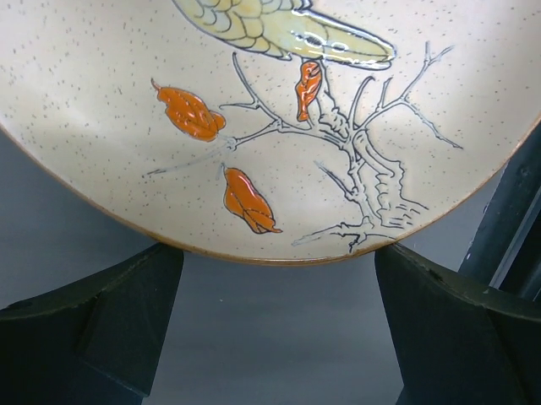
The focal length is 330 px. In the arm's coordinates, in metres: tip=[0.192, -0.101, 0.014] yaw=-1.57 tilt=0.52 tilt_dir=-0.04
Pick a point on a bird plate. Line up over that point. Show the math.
Bird plate: at (259, 131)
Where the gripper would land: (276, 245)
Offset right in the picture ≈ -0.006 m
Offset up in the picture ≈ 0.053 m
Picture right, in the arm's axes = (cos(yaw), sin(yaw)) = (cos(-1.57), sin(-1.57)) = (0.001, -1.000)
Picture up, in the arm's axes = (-sin(yaw), cos(yaw)) = (1.000, 0.001)
Move = offset right × picture right + offset up × picture up = -0.006 × (0.001, -1.000) + 0.053 × (1.000, 0.001) = (0.053, 0.006) m
New position = tip + move = (0.192, -0.101) + (0.053, 0.006) = (0.245, -0.095) m
Length of the move = √(0.053² + 0.006²) = 0.053 m
Lined up before the move (within 0.02 m)? 0.053 ≥ 0.02, so no
